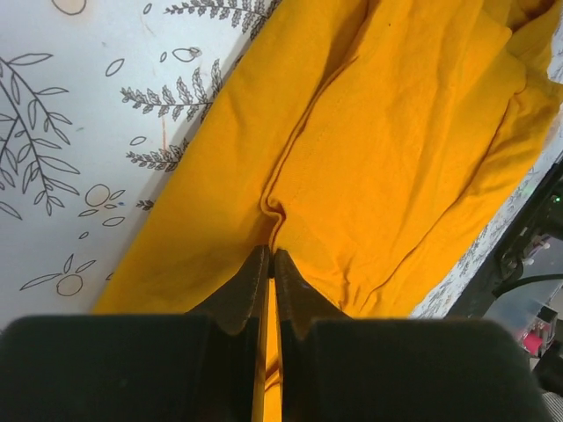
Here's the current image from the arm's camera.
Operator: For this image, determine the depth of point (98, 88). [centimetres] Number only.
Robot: 9.9
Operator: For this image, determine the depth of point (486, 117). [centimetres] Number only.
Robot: 21.8
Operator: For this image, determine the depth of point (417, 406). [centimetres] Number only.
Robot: 2.9
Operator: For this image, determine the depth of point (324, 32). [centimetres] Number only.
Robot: 12.9
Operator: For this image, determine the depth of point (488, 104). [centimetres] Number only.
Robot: 21.4
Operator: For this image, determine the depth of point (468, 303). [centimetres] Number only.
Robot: 39.8
